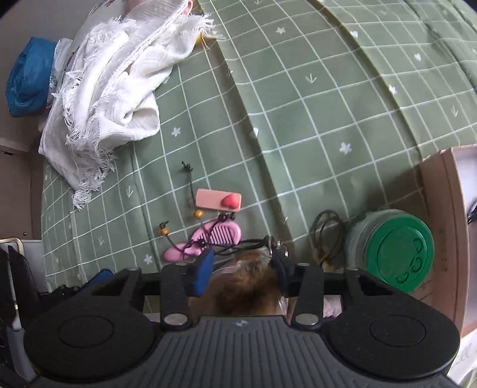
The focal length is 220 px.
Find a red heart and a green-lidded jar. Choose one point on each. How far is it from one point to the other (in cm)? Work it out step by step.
Red heart: pixel (231, 201), depth ~ 24.0 cm
Green-lidded jar: pixel (399, 247), depth ~ 13.6 cm
Difference in the image plane ~ 13.6 cm
Depth difference = 24.0 - 13.6 = 10.4 cm
Total distance = sqrt(difference in the image plane**2 + depth difference**2) = sqrt(13.6**2 + 10.4**2) = 17.1 cm
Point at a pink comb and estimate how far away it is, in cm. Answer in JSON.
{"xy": [208, 238], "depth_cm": 24.9}
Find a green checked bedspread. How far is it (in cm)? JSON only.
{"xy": [297, 104], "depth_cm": 23.7}
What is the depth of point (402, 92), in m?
0.20
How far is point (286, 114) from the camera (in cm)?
24.0
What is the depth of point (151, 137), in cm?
28.3
